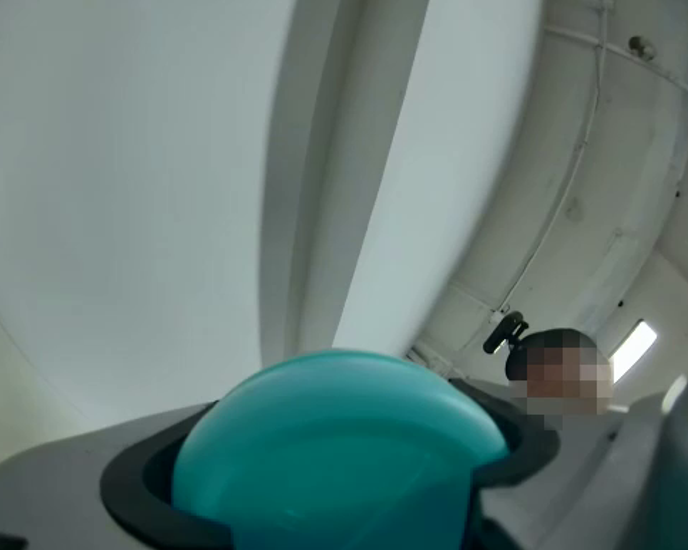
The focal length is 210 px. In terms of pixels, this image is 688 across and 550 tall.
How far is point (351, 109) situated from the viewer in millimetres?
384

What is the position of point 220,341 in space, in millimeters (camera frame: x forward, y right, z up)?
(505, -327, -175)

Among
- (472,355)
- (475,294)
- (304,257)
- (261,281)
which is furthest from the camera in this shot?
(472,355)

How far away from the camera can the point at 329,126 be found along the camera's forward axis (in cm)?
41.9

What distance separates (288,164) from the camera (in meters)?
0.41

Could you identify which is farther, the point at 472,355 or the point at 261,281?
the point at 472,355

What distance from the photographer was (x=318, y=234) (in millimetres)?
551

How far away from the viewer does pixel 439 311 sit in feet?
6.78

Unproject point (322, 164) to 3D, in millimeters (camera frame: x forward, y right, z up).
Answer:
(464, -48, 255)

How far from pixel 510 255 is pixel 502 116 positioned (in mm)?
1146

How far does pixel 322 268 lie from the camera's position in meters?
0.57

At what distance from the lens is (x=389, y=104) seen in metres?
0.32

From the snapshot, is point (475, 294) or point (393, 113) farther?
point (475, 294)

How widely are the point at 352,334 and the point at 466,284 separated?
1.55 metres

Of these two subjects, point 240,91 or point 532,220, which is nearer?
point 240,91

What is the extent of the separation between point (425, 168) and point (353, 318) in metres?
0.45

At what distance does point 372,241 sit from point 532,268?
190.5cm

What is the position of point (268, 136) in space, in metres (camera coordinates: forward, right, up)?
(0.344, -0.137, 0.257)

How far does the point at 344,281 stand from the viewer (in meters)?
0.52

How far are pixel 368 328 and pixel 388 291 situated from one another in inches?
6.64

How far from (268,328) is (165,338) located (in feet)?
0.98

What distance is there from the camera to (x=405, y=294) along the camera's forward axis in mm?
921

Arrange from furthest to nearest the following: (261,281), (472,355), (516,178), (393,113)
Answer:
(472,355)
(516,178)
(261,281)
(393,113)
